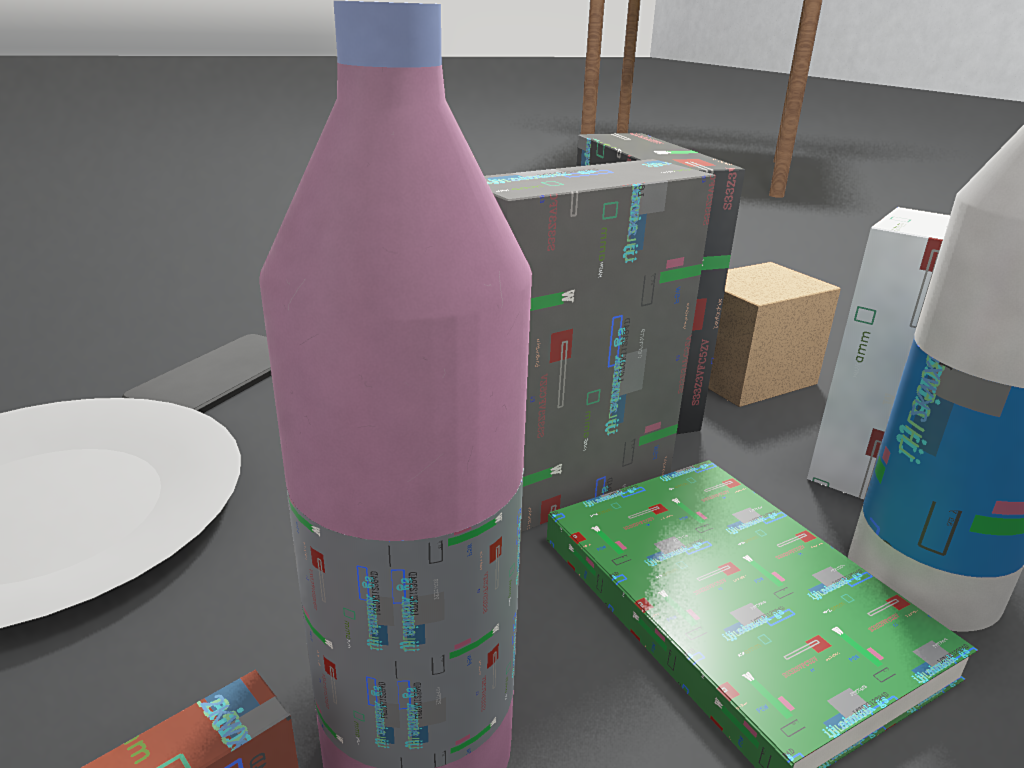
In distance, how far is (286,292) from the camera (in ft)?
0.704

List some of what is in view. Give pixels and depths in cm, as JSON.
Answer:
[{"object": "bottle", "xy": [401, 410], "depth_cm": 21.9}, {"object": "box", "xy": [604, 321], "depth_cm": 45.4}]

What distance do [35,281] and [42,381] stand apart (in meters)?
0.297

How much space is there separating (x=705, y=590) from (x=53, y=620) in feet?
1.192

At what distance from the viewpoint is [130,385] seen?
65.9cm

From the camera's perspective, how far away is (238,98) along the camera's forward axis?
2526mm

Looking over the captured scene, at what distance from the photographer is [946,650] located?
0.381 metres

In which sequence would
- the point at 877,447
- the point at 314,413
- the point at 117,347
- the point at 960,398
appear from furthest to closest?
the point at 117,347, the point at 877,447, the point at 960,398, the point at 314,413

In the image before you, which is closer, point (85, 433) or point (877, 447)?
point (877, 447)

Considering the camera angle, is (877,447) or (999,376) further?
(877,447)

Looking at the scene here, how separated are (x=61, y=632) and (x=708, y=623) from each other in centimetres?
35.0

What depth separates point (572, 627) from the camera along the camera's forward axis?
0.418 m

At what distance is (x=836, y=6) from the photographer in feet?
13.208

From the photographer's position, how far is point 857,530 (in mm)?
463

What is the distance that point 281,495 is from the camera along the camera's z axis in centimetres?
52.0

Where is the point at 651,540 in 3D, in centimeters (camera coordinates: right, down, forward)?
(8.5, 9.6, 45.3)

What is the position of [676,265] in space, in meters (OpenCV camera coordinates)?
(0.104, -0.075, 0.469)

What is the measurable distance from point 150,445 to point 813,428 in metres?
0.532
